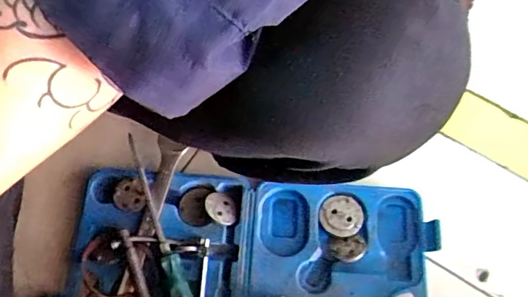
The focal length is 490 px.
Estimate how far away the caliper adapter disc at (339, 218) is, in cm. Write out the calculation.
Endpoints: (319, 216), (364, 216)
True size ≈ 5.3 cm
Size in the image = 364 - 319 = 45 px
Distance = focal length · true size / size in the image = 490 · 5.3 / 45 = 57.7 cm
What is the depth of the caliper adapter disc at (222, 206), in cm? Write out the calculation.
Endpoints: (220, 192), (220, 224)
True size ≈ 3.8 cm
Size in the image = 224 - 192 = 32 px
Distance = focal length · true size / size in the image = 490 · 3.8 / 32 = 58.2 cm
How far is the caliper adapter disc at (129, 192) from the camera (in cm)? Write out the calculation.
Endpoints: (129, 177), (129, 211)
True size ≈ 4.0 cm
Size in the image = 211 - 177 = 34 px
Distance = focal length · true size / size in the image = 490 · 4.0 / 34 = 57.6 cm
